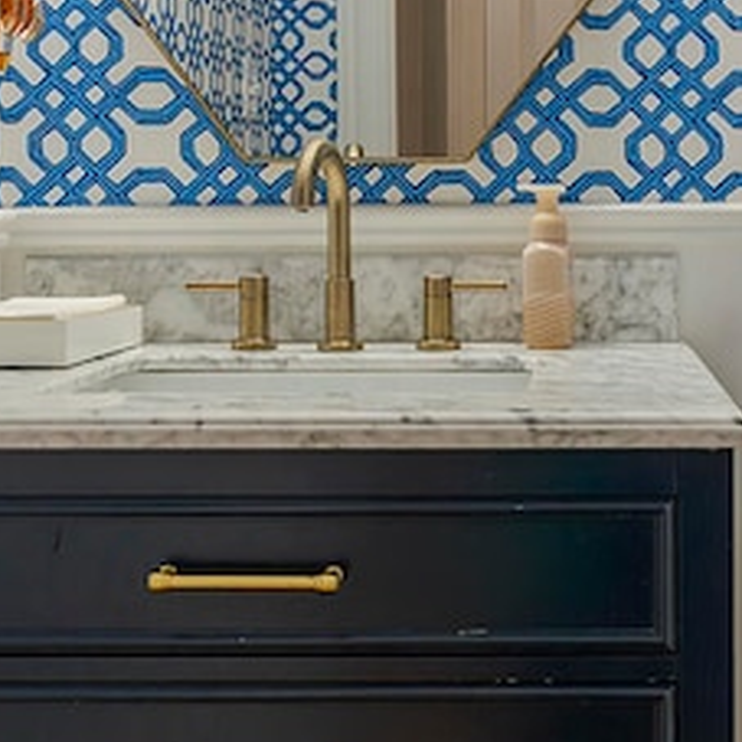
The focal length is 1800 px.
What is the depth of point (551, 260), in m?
1.966
